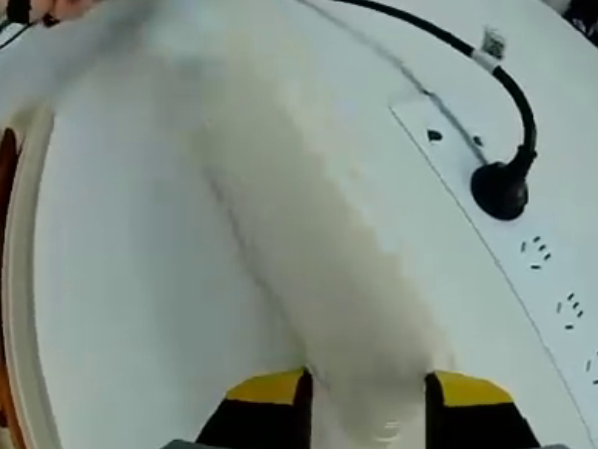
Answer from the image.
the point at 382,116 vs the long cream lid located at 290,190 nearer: the long cream lid located at 290,190
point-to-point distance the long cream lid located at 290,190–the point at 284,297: 5.4 cm
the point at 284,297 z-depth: 13.8 cm
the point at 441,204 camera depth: 16.3 cm
